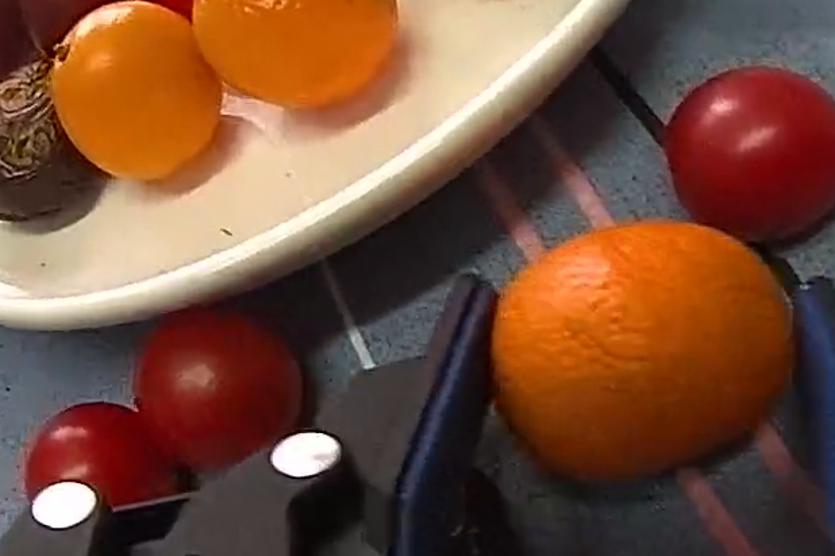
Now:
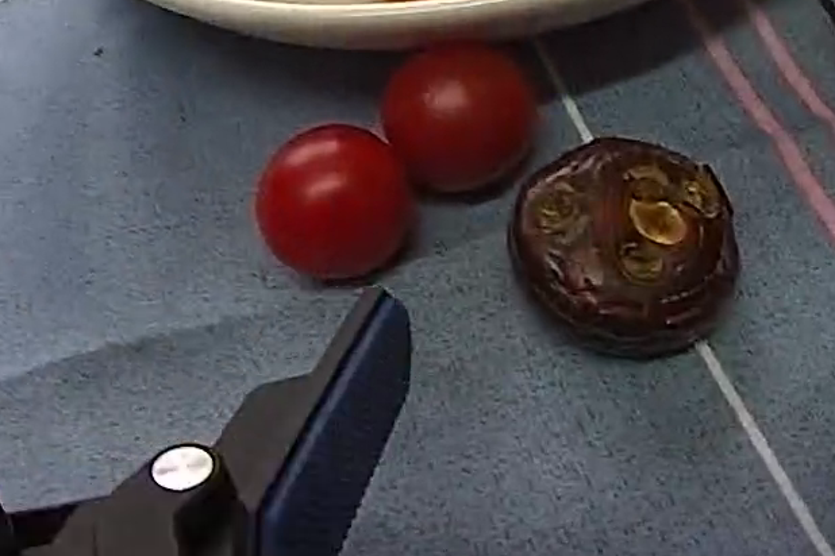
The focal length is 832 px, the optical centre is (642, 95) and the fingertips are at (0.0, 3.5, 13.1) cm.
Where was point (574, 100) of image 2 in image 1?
[361, 332]
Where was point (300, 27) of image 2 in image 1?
[32, 323]
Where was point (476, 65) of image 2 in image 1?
[215, 333]
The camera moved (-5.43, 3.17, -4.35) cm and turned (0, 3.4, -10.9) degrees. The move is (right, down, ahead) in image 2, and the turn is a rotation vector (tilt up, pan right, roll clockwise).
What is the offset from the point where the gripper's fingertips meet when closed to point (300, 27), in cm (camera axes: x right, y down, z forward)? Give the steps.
Same point in image 1: (32, 323)
Lens distortion: too large to triangulate
Estimated depth ≈ 15.1 cm
Right of the camera ≈ -6.6 cm
Down from the camera ≈ -1.3 cm
From the fingertips = (right, down, depth) - fingertips = (-6.6, -1.3, 15.1) - (0.0, 3.5, 13.1) = (-6.6, -4.8, 2.0) cm
If I closed now, would that point be between the fingertips? no
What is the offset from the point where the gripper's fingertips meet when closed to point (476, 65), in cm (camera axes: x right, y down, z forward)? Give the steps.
Same point in image 1: (215, 333)
Lens distortion: too large to triangulate
Estimated depth ≈ 16.2 cm
Right of the camera = (x - centre x) * depth / focal length = (476 - 642) * 16.2 / 832 = -3.2 cm
Down from the camera = (y - centre y) * depth / focal length = (65 - 95) * 16.2 / 832 = -0.6 cm
From the fingertips = (right, down, depth) - fingertips = (-3.2, -0.6, 16.2) - (0.0, 3.5, 13.1) = (-3.2, -4.1, 3.1) cm
If I closed now, would that point be between the fingertips? no
